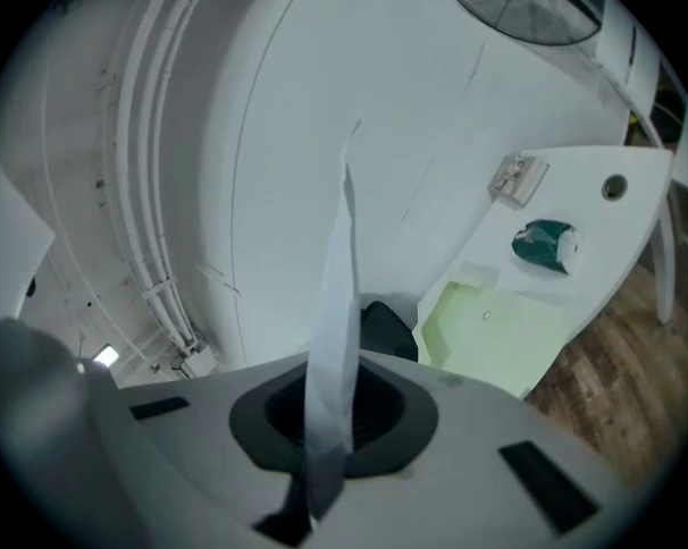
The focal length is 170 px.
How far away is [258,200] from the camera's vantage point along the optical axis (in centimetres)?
97.9

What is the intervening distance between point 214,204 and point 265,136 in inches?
28.89

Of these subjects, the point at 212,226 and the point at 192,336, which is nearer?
the point at 212,226

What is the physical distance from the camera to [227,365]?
302.2 cm

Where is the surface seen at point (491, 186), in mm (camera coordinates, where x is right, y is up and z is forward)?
(655, 383, 574)

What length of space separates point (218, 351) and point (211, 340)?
0.279 meters

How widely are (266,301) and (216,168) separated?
3.774 feet

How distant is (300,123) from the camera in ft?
2.254

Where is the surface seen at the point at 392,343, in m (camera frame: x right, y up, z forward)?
(0.296, -0.421, 0.999)

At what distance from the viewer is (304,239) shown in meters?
1.013

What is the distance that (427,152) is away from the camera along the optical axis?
61.0 cm

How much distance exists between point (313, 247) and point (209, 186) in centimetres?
103.6

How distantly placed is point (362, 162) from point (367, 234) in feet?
1.165

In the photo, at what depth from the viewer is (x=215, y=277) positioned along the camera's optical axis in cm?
157.3

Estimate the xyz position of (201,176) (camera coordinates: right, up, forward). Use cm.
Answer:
(-116.9, 80.0, 103.6)

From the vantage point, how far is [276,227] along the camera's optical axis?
1033 millimetres

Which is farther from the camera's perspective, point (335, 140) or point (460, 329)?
point (335, 140)

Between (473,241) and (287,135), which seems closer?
(473,241)

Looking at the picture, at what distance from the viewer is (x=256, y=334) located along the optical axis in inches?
70.46

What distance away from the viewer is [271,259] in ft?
3.844

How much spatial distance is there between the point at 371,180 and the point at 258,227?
804mm

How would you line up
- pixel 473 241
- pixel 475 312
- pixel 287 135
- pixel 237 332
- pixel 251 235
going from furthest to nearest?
pixel 237 332 > pixel 251 235 > pixel 287 135 > pixel 473 241 > pixel 475 312

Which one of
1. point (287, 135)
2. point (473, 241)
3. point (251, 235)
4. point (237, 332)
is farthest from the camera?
point (237, 332)
